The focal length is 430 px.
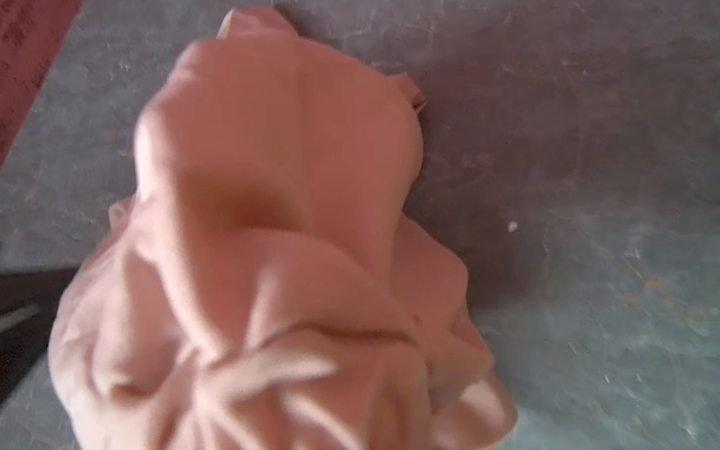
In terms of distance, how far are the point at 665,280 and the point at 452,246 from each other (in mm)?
142

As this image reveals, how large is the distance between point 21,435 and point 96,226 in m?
0.208

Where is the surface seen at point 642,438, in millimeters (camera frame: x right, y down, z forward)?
(173, 122, 263)

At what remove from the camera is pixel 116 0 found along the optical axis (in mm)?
596

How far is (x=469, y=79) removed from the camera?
0.367m

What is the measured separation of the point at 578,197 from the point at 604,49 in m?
0.117

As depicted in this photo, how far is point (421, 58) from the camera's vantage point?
15.34 inches

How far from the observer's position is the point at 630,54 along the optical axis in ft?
1.057

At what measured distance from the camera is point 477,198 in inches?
13.32

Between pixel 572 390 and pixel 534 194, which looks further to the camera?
pixel 534 194

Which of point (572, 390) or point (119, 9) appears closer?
point (572, 390)

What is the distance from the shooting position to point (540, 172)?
32.6 cm

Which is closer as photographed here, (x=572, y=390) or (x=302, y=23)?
(x=572, y=390)

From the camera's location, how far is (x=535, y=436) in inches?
11.20

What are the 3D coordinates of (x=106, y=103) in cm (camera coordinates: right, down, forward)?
(-31.9, -14.5, 54.3)

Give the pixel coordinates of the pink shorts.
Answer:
[281,209]

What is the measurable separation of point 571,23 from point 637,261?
189mm

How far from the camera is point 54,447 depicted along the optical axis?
1.415ft
